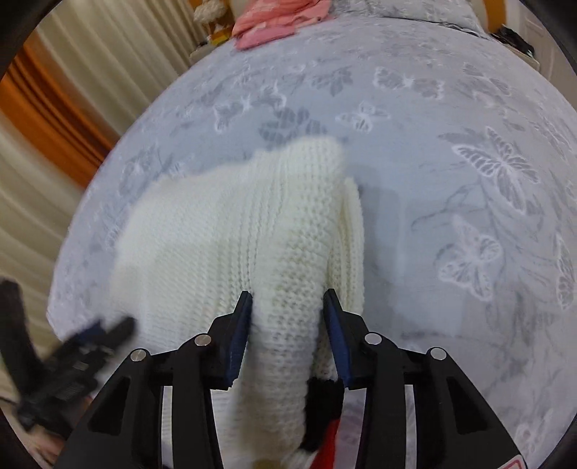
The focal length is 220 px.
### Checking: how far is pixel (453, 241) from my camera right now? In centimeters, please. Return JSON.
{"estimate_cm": 15.6}

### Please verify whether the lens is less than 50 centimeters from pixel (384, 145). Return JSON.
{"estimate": true}

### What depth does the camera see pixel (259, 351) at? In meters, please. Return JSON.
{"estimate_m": 0.107}

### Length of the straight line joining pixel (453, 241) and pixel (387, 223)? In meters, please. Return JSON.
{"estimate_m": 0.064}

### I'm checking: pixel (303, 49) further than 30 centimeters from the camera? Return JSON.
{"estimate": true}

